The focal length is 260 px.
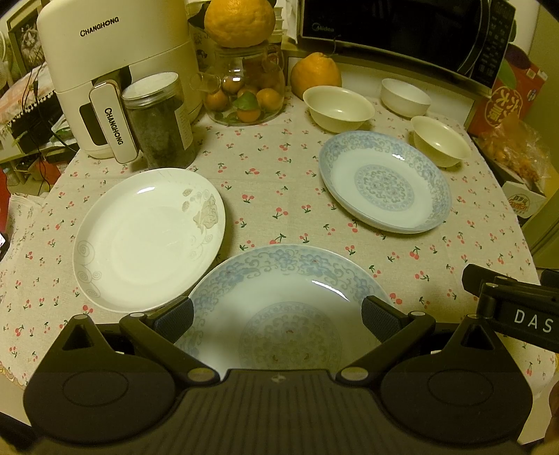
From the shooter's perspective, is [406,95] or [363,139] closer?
[363,139]

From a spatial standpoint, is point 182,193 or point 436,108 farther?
point 436,108

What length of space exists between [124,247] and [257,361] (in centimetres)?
17.7

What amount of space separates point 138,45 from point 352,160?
1.043 ft

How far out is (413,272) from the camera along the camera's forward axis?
24.2cm

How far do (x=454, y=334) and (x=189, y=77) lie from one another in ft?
1.329

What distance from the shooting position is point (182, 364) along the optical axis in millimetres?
63

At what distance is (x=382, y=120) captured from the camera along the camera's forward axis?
41.1 centimetres

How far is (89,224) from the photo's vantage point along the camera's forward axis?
0.233 meters

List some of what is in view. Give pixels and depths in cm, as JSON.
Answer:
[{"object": "white Changhong appliance", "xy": [115, 70], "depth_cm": 22.5}, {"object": "dark jar", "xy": [159, 119], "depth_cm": 24.4}, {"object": "white plate", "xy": [147, 238], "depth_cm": 24.8}]

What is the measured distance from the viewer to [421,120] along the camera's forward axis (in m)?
0.359

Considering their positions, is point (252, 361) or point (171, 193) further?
point (171, 193)

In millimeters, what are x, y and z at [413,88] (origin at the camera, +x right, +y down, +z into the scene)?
(286, -319, 431)

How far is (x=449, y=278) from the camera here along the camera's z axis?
23.8 cm

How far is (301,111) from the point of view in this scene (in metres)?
0.402

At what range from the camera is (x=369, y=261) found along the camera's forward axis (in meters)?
0.248

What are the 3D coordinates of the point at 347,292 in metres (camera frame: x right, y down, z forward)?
(0.059, 0.046, 0.214)

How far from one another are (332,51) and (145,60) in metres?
0.365
